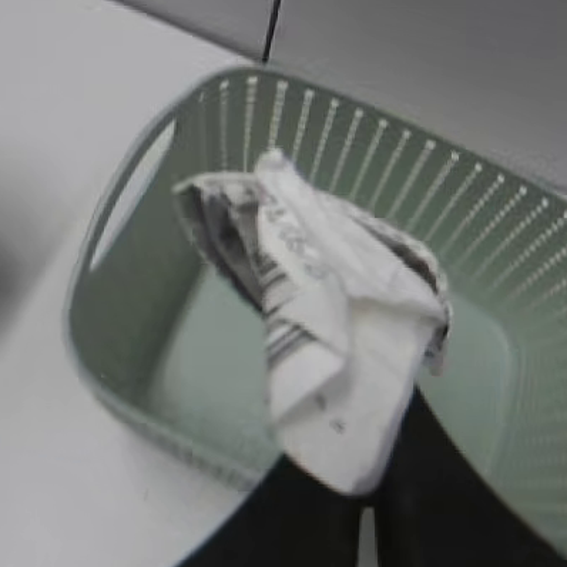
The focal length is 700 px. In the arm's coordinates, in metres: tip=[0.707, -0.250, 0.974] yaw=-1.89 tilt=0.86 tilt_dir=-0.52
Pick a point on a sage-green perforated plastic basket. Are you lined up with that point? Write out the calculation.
Sage-green perforated plastic basket: at (546, 267)
Going straight down, the gripper lands at: (266, 524)
Gap right in the image ≈ 0.121 m
Gap up in the image ≈ 0.109 m
Image right, in the arm's axes = (cos(yaw), sin(yaw)) = (cos(-1.89), sin(-1.89)) = (-0.314, -0.949)
Image up, in the arm's axes = (-sin(yaw), cos(yaw)) = (0.949, -0.314)
Move = gap right · image right + gap up · image up = 0.121 · (-0.314, -0.949) + 0.109 · (0.949, -0.314) = (0.065, -0.149) m
Target = tip + move = (0.707, -0.250) + (0.065, -0.149) = (0.772, -0.399) m
Length of the move = √(0.065² + (-0.149)²) = 0.163 m
Lined up (within 0.02 m)? 0.163 ≥ 0.02, so no
